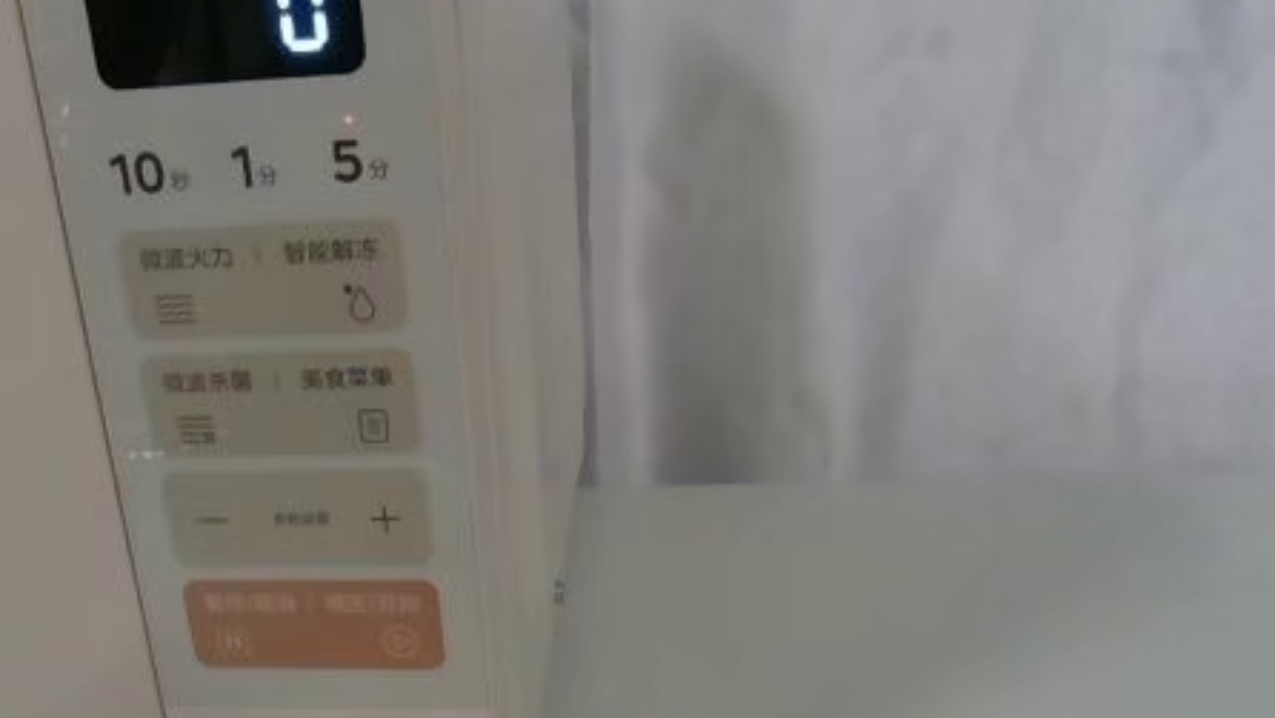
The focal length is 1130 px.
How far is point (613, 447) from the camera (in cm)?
59.5
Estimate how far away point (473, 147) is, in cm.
22.3
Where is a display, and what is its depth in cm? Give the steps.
Pixel: (252, 10)
Edges: (91, 25), (358, 3)
Size in pixels = √((358 - 91)² + (25 - 3)²) = 268 px
Physical size ≈ 5.1 cm
Distance = focal length · physical size / size in pixels = 1130 · 5.1 / 268 = 21.5 cm
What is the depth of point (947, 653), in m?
0.38
